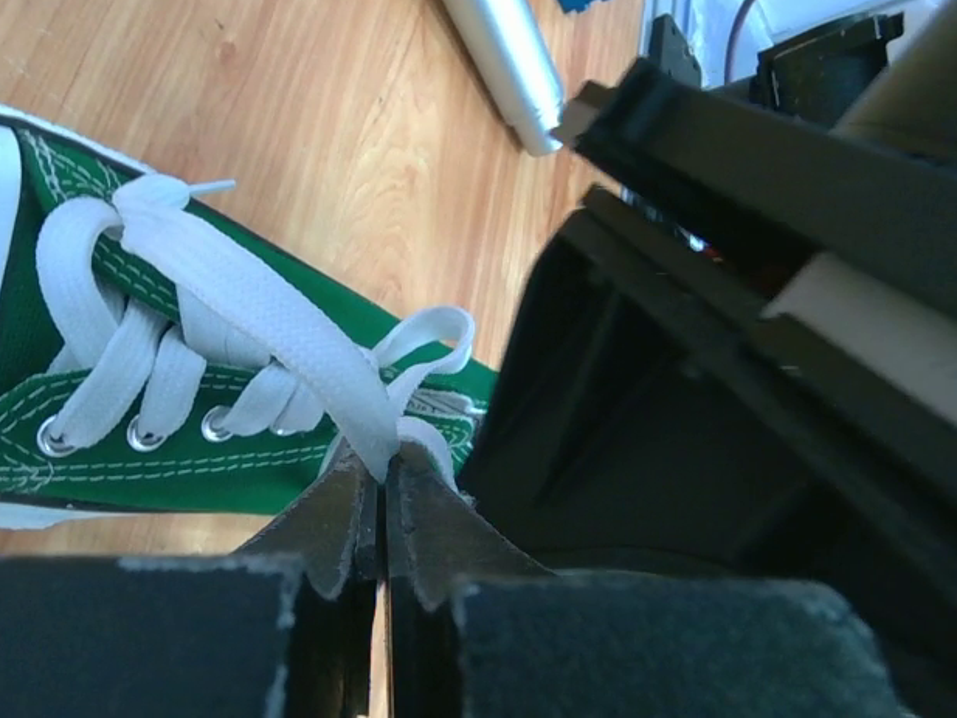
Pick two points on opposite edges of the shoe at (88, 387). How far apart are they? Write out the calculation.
True span: about 8.8 cm
Opposite edges: (73, 517), (116, 152)
Span in the image = sqrt((116 - 73)^2 + (517 - 152)^2) = 368 px
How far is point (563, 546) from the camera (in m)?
0.112
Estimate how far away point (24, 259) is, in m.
0.131
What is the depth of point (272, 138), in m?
0.231
